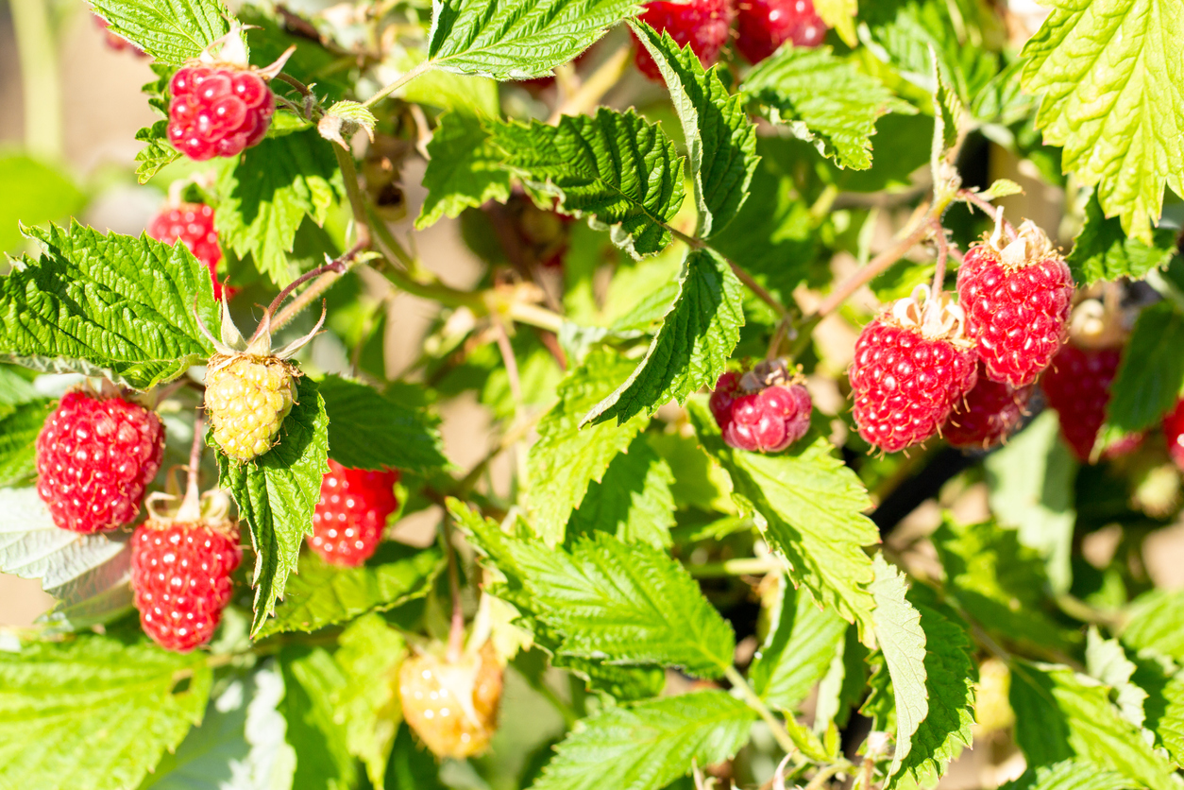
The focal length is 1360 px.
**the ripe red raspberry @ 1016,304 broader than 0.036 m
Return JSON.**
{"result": false}

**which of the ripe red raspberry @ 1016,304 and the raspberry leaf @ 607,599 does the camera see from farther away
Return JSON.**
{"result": "raspberry leaf"}

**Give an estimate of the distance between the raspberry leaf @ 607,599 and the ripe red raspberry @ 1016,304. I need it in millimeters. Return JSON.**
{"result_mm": 85}

